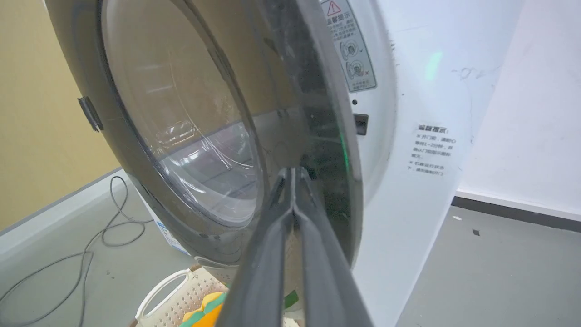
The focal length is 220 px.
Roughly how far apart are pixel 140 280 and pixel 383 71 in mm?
778

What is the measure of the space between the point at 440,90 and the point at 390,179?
94 mm

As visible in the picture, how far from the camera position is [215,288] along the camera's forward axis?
0.492 m

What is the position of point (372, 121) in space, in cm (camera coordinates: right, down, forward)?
(8.1, -4.0, 21.4)

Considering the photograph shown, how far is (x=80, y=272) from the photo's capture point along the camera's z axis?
25.67 inches

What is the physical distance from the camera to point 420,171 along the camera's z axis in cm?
20.5

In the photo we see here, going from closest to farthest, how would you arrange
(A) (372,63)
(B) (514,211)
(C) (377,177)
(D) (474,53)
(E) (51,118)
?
(D) (474,53)
(A) (372,63)
(C) (377,177)
(B) (514,211)
(E) (51,118)

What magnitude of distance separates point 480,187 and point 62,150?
146.5 cm

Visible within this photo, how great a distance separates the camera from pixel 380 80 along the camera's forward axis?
0.192 meters

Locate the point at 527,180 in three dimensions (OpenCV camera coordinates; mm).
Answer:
(675, 53, 601)

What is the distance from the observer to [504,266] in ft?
1.804

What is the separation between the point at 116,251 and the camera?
0.708 metres

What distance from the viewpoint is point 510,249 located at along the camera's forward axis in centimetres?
58.5

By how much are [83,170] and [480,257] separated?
142.0cm

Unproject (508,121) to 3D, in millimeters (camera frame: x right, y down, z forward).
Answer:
(561, -104, 547)

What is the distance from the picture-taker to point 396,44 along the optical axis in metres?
0.162

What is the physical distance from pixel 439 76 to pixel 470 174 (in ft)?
2.209

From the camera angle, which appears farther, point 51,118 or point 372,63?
point 51,118

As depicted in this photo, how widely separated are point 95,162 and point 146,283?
0.629 metres

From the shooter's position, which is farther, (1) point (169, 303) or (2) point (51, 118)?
(2) point (51, 118)

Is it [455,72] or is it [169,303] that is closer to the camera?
[455,72]

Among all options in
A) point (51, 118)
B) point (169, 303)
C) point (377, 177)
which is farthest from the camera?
point (51, 118)

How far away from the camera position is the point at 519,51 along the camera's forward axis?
463 millimetres
